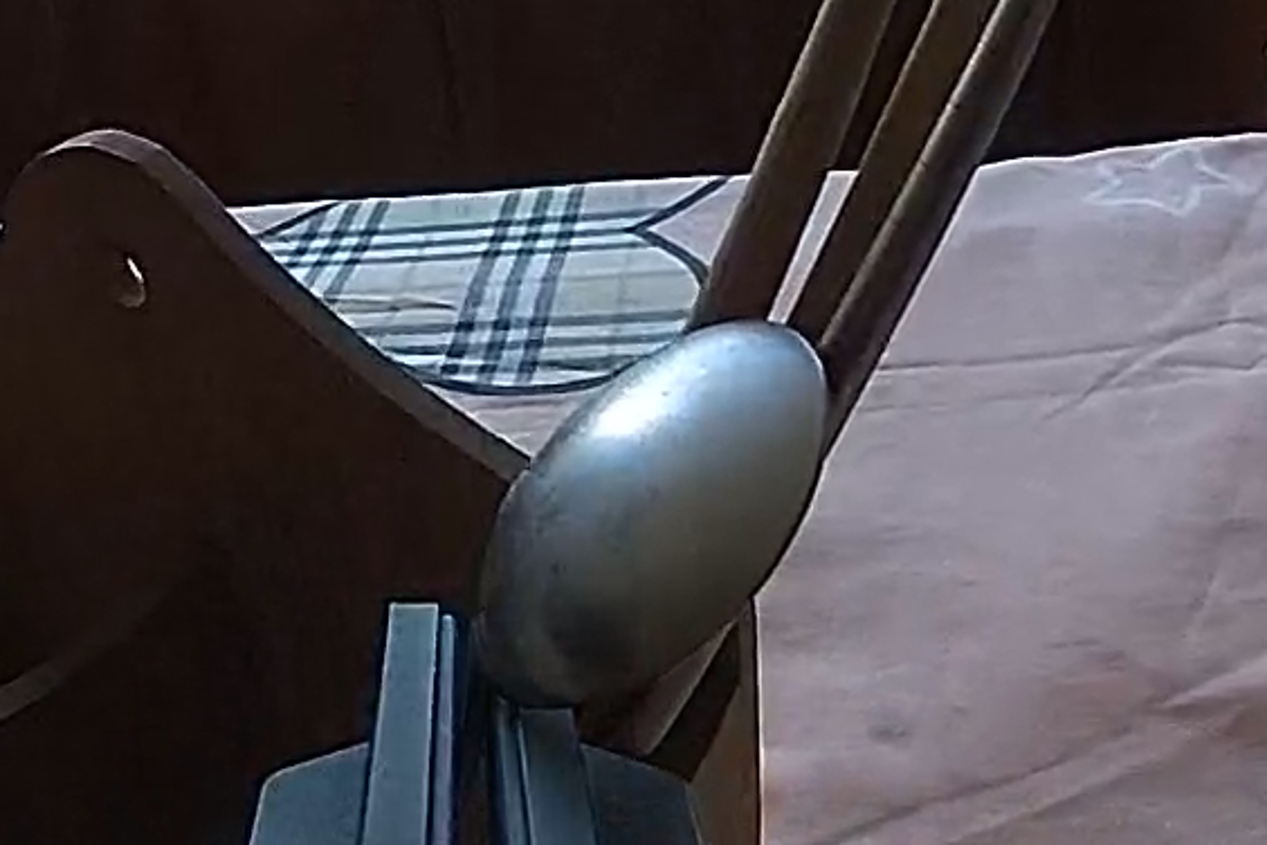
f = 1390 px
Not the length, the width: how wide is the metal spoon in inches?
0.8 inches
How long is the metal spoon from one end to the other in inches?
1.5 inches
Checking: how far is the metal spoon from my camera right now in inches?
4.1 inches
